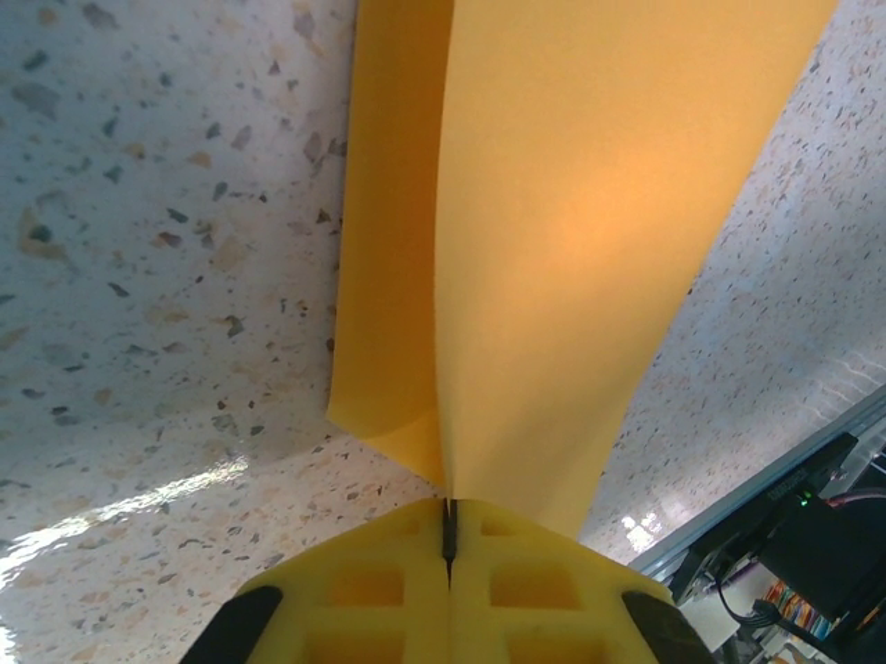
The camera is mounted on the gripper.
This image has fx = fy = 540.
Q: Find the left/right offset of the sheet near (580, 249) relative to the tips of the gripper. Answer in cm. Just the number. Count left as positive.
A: -2.6
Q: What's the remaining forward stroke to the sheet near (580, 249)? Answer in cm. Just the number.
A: 3.9
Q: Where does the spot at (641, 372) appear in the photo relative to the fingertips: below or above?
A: above
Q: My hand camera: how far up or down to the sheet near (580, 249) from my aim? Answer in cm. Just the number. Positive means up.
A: +3.8
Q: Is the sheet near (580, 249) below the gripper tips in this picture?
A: no
